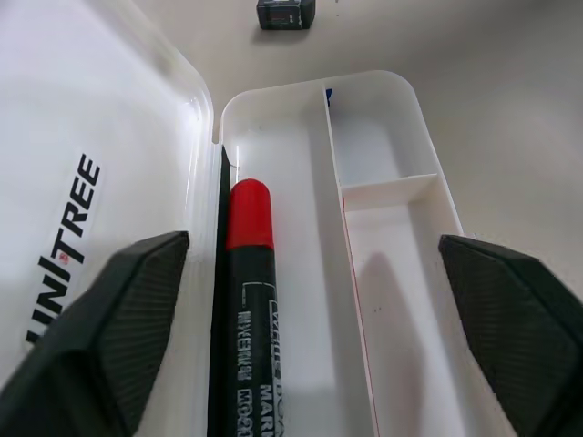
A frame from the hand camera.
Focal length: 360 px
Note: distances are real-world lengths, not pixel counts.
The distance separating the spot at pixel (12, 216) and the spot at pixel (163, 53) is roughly 9.1 centimetres.
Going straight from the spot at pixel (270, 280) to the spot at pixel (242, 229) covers 2.2 centimetres.
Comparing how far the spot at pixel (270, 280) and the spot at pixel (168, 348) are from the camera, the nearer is the spot at pixel (168, 348).
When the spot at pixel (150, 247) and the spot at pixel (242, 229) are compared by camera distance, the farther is the spot at pixel (242, 229).
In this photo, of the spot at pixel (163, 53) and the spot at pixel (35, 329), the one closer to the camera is the spot at pixel (35, 329).
